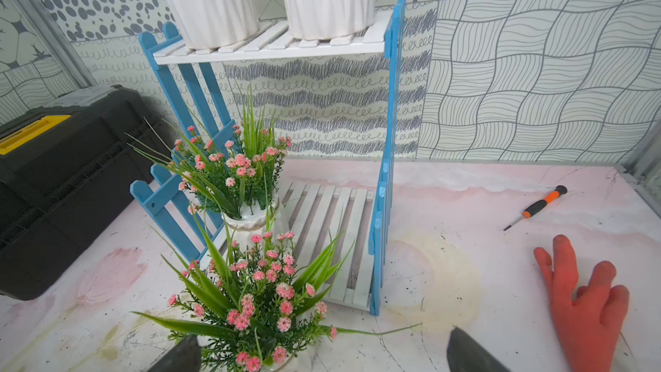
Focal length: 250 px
Would you say the stiff pot at (212, 6) is left or right of the gripper?
Answer:
Left
quick check: the orange glove left or right of the tool tip
Answer:
Right
What's the gripper-frame vertical offset between the gripper's line and the rack at (272, 44)? No need to be exact.
Answer:
Up: 11 cm
Project the fingertip-to-stiff pot at (212, 6) vector onto the approach axis: how long is it? No need to be exact.
Answer:
Roughly 24 cm
depth from camera for the orange glove
No need to be exact.
Answer:
Roughly 28 cm
Would a 33 cm advance of the TCP along its approach vector fall short of the rack at (272, 44)? Return a boolean.
Answer:
False
